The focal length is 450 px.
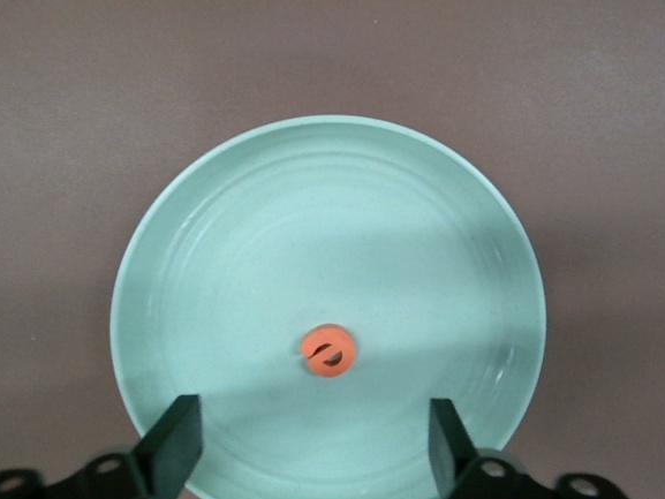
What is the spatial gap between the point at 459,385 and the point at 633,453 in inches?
4.45

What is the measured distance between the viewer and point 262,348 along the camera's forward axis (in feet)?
0.726

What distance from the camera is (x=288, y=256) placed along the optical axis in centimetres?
21.6

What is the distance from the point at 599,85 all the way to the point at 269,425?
0.777 ft

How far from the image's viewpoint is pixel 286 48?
209 mm

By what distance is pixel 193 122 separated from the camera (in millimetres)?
212

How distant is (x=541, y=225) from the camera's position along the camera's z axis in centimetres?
22.2

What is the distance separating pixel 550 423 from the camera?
23.6cm

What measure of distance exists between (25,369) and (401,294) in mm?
191

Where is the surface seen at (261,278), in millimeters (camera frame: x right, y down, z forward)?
(-34, 14, 217)

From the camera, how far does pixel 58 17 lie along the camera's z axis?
20.5cm

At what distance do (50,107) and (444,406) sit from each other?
214 mm

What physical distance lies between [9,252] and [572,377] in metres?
0.292

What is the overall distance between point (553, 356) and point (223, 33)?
231 mm

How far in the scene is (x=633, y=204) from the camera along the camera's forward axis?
222 mm

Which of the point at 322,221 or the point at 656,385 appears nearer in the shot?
the point at 322,221

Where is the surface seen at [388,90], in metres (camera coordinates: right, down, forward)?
(0.027, -0.076, 0.212)

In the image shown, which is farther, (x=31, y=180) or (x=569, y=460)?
(x=569, y=460)

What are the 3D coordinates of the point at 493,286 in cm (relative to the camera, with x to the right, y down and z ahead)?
(7.8, 1.8, 21.4)

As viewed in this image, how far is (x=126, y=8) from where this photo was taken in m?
0.205
